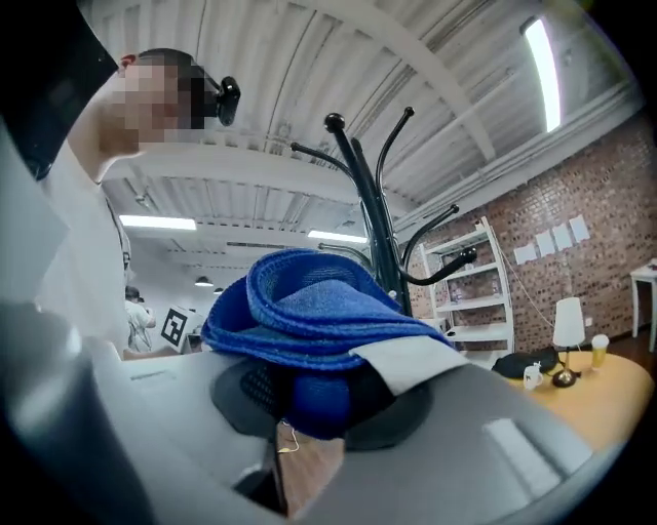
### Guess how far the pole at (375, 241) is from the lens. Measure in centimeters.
25.6 centimeters from the camera.

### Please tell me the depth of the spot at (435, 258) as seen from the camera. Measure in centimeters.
Maybe 228.8 centimeters.

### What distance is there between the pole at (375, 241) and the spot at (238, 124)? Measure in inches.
About 68.0 inches.

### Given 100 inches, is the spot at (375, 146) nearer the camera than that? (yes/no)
Yes

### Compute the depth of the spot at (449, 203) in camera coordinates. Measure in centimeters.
Somewhere near 198.6 centimeters.

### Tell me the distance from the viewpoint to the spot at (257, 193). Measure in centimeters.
About 204.3 centimeters.

